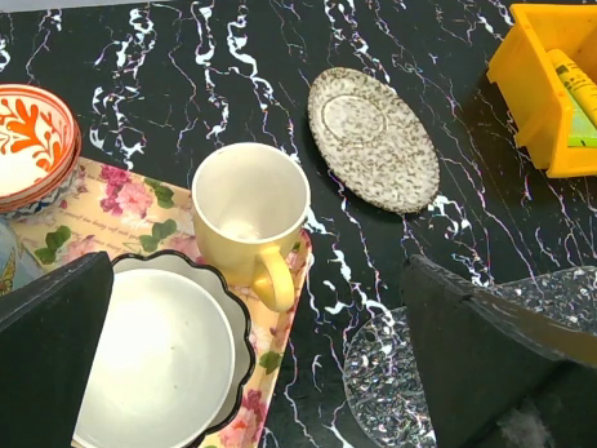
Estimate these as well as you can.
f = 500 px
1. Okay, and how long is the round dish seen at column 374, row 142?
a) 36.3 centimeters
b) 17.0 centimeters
b) 17.0 centimeters
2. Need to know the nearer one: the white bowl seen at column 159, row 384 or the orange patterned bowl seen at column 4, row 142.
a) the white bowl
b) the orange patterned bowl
a) the white bowl
